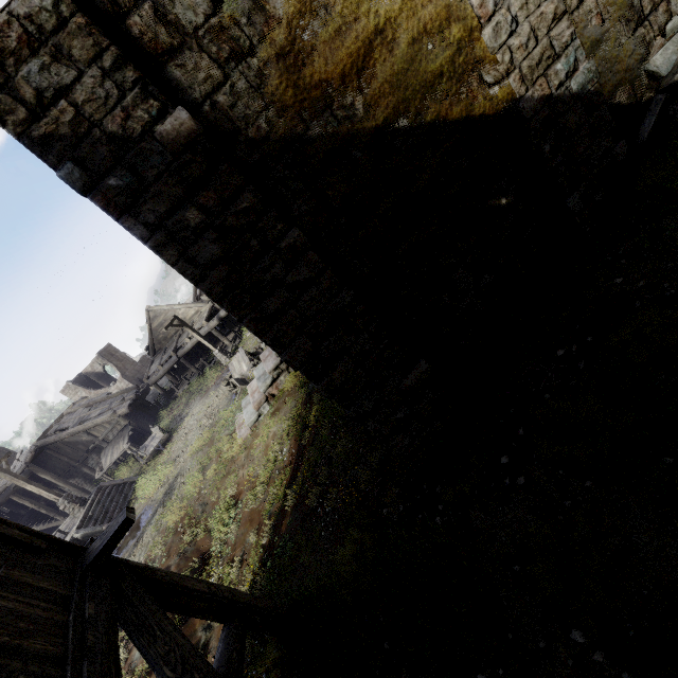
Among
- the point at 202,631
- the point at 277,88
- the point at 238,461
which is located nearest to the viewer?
the point at 277,88

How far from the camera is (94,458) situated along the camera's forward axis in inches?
1041

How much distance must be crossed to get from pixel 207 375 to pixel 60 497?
398 inches

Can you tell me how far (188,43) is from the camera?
142 inches

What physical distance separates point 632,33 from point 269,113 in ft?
19.6

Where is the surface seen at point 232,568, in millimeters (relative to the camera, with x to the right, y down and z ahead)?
(-2932, 6316, 9336)

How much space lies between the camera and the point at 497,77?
179 inches

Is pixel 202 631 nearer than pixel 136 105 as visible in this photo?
No

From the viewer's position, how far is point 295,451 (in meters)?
10.4

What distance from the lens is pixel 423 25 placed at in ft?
14.0

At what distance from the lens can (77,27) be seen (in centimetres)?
312

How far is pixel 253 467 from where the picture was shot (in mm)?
12227

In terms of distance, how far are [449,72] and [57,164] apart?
475cm

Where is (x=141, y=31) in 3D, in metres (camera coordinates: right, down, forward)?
(-2.03, -3.16, 3.48)

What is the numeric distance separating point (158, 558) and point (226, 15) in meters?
14.6

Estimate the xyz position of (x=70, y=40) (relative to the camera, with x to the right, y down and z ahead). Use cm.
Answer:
(-248, -275, 313)

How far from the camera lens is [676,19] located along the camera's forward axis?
18.0ft

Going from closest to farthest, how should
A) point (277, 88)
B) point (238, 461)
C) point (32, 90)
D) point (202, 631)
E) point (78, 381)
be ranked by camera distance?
point (32, 90), point (277, 88), point (202, 631), point (238, 461), point (78, 381)

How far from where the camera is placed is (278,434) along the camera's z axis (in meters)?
11.8

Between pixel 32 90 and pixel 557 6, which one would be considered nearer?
pixel 32 90

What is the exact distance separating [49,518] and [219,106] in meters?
33.0

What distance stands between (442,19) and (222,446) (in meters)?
14.8

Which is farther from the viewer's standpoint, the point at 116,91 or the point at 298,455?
the point at 298,455
